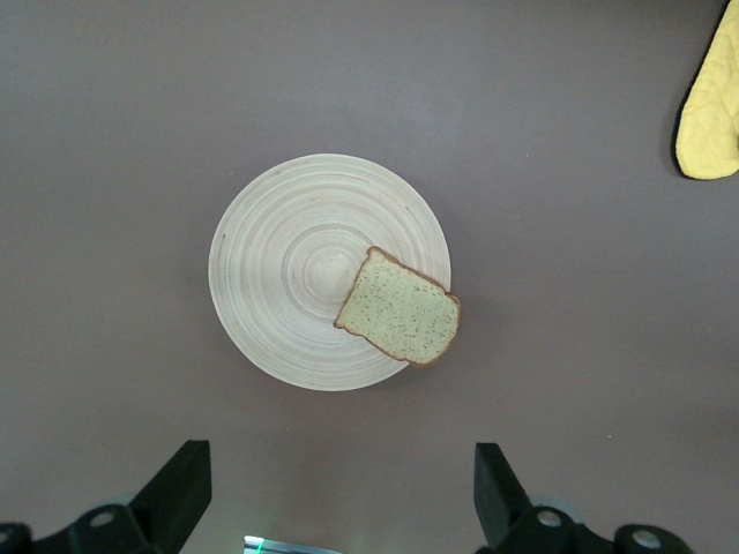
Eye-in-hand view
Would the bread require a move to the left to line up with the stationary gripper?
yes
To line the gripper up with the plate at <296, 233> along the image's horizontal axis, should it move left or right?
left
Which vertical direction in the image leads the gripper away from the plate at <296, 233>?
down
